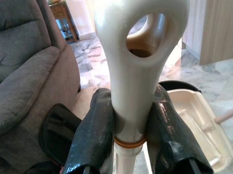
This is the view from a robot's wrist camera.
Prompt: Please verify whether the lens is less than 1.3 metres from the surface at (146,166). Yes or no?
Response: yes

Prompt: Camera distance of the surface at (119,84)?
Response: 0.064 metres

Prompt: Is the distance from the camera to the cream broom handle at (132,76) smaller than the distance from the camera to the surface at (22,111)? Yes or no?
Response: yes

Prompt: Estimate how far from the lens the surface at (205,110) is.
Response: 0.484 metres

Prompt: Work out how far the surface at (220,137) is from the camera's viewpoint.
Response: 0.426 metres

